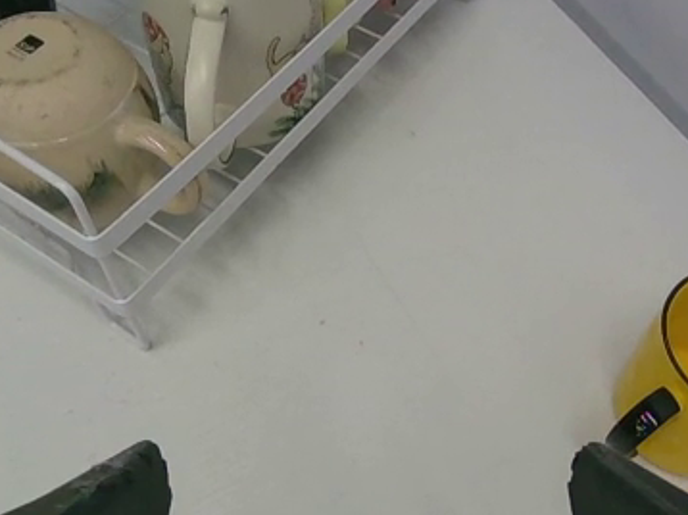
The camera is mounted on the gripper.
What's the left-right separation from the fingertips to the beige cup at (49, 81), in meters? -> Should be 0.156 meters to the left.
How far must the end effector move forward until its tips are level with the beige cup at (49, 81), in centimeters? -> About 24.9 centimeters along the axis.
